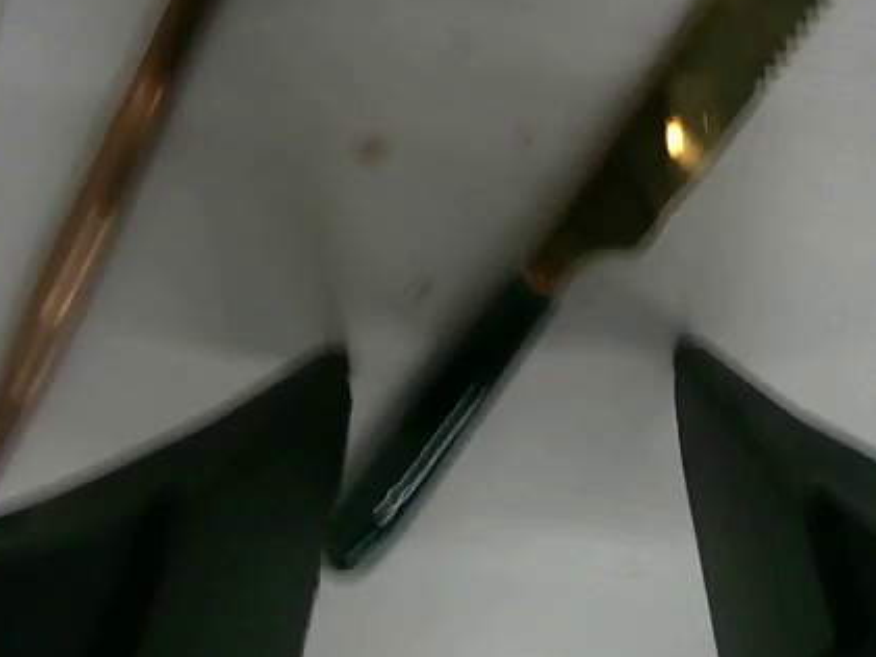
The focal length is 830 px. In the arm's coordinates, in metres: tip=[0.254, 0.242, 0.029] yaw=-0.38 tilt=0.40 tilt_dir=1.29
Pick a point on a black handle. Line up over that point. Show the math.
Black handle: pixel (435, 425)
Where the gripper would land: (513, 353)
Offset right in the image ≈ -0.015 m
Offset up in the image ≈ -0.018 m
Image right, in the arm's axes = (cos(yaw), sin(yaw)) = (cos(-0.38), sin(-0.38)) = (0.929, -0.371)
Image up, in the arm's axes = (-sin(yaw), cos(yaw)) = (0.371, 0.929)
Move = offset right × image right + offset up × image up = -0.015 × (0.929, -0.371) + (-0.018) × (0.371, 0.929) = (-0.021, -0.011) m
Target = tip + move = (0.254, 0.242) + (-0.021, -0.011) = (0.233, 0.231) m
Distance to move = √((-0.021)² + (-0.011)²) = 0.024 m
Already lined up (within 0.02 m)? 0.024 ≥ 0.02, so no
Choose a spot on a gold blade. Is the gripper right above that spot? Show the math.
Gold blade: pixel (787, 1)
Where the gripper would land: (513, 353)
Offset right in the image ≈ 0.042 m
Offset up in the image ≈ 0.063 m
Image right, in the arm's axes = (cos(yaw), sin(yaw)) = (cos(-0.38), sin(-0.38)) = (0.929, -0.371)
Image up, in the arm's axes = (-sin(yaw), cos(yaw)) = (0.371, 0.929)
Move = offset right × image right + offset up × image up = 0.042 × (0.929, -0.371) + 0.063 × (0.371, 0.929) = (0.062, 0.043) m
Target = tip + move = (0.254, 0.242) + (0.062, 0.043) = (0.316, 0.285) m
Distance to move = √(0.062² + 0.043²) = 0.075 m
Lined up (within 0.02 m)? 0.075 ≥ 0.02, so no
